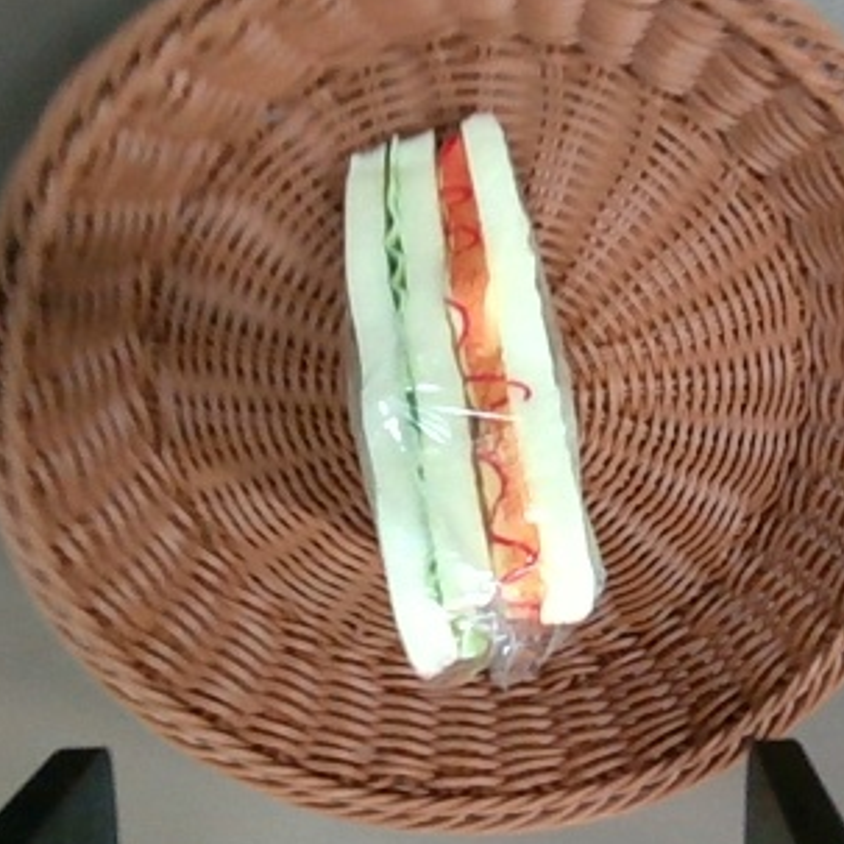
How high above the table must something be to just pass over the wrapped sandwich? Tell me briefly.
The top of the wrapped sandwich is 124 mm above the table.
